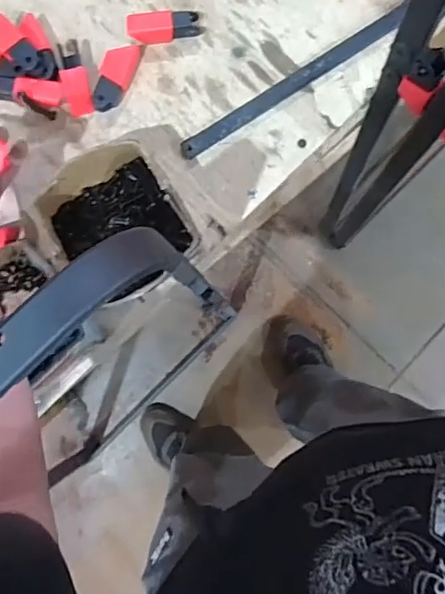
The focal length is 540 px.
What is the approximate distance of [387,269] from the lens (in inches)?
54.53

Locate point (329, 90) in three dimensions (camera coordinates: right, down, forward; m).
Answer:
(0.130, -0.251, 0.634)

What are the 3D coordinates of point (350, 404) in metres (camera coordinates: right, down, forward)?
(0.199, 0.161, 0.911)

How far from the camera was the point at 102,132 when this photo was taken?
0.625 metres

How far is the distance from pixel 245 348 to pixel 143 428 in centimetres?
30.2

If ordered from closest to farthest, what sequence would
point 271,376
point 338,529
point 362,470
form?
1. point 338,529
2. point 362,470
3. point 271,376

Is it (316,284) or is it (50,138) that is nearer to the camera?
(50,138)

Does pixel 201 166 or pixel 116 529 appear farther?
pixel 116 529

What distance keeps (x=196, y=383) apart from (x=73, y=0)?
0.932m

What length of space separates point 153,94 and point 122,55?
60mm

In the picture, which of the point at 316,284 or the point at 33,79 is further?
the point at 316,284

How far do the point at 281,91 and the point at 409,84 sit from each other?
150 millimetres

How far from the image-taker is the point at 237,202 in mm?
628

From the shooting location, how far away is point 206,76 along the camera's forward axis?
626mm

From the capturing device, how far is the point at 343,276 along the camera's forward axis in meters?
1.373

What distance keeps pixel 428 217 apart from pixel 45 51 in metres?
1.087

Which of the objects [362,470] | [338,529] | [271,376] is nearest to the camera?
[338,529]

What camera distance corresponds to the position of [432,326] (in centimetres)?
140.9

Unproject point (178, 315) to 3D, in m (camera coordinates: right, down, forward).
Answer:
(-0.107, 0.038, 1.336)

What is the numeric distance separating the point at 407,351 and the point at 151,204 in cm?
97.9

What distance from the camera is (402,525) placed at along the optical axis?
333 millimetres

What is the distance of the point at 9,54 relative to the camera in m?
0.582

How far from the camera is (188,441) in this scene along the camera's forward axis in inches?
49.85
